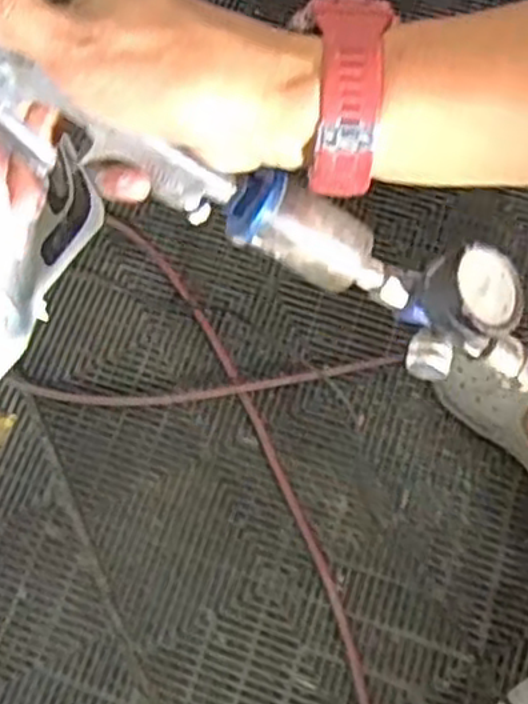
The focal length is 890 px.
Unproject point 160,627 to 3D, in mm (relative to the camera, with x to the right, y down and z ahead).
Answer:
(-143, 374, 1248)

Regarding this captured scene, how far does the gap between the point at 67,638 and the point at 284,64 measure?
3.522ft

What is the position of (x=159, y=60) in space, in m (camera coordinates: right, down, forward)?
(-0.037, -0.103, 0.305)

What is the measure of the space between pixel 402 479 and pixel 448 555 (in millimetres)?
117

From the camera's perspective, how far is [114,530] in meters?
1.287

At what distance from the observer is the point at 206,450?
4.343 ft

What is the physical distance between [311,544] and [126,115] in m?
1.036

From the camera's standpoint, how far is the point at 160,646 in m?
1.240

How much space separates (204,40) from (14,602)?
1078 mm

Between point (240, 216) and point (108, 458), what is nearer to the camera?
point (240, 216)

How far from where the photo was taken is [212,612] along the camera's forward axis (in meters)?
1.257

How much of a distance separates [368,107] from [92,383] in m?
1.083

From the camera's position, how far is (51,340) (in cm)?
135.5

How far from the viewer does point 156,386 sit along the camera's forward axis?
1.347 metres

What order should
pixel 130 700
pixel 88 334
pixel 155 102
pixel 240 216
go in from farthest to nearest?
pixel 88 334 → pixel 130 700 → pixel 240 216 → pixel 155 102

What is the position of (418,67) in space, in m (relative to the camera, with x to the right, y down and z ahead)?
(0.055, -0.102, 0.315)

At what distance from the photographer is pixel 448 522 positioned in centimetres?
127.3

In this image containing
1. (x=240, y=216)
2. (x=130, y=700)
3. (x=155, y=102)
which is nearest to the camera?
(x=155, y=102)

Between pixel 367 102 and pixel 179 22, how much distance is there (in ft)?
0.241

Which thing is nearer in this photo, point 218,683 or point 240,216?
point 240,216

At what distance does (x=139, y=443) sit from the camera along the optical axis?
132.5cm

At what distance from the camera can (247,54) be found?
31.1 cm

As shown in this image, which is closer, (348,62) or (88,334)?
(348,62)
